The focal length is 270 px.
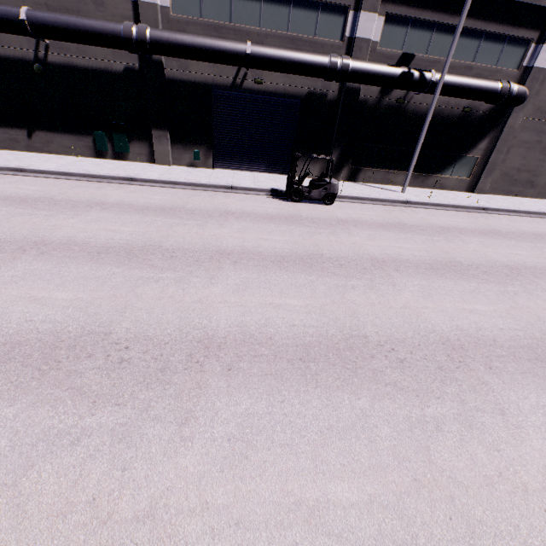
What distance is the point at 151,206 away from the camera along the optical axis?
36.7 ft

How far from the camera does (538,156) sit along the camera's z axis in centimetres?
1911

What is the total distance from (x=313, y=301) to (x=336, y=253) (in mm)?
3044

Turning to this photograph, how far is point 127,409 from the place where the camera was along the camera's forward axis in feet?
12.7

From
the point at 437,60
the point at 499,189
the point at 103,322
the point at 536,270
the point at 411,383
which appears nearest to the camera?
the point at 411,383

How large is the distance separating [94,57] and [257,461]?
772 inches

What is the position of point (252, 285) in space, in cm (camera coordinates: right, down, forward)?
(-51, 31, 691)

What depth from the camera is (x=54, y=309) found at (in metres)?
5.42

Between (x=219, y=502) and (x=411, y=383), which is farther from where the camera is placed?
(x=411, y=383)

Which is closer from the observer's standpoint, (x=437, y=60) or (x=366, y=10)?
(x=366, y=10)

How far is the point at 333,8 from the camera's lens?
1420 centimetres

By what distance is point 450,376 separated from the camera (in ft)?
16.4

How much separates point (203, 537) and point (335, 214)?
39.3ft

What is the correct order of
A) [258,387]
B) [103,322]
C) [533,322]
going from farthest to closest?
[533,322] → [103,322] → [258,387]

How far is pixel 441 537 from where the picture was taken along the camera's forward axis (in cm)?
300

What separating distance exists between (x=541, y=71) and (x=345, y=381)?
23.3 metres

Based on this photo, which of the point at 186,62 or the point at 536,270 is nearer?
the point at 536,270

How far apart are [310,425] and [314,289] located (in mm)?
3615

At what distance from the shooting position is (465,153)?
18.5 m

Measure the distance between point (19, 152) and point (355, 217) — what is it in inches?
763

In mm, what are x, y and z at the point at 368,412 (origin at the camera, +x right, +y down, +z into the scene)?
(1466, 2150, 4207)

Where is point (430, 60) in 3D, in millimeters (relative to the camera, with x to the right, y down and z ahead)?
(9018, -12195, 15641)

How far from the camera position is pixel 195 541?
9.08ft
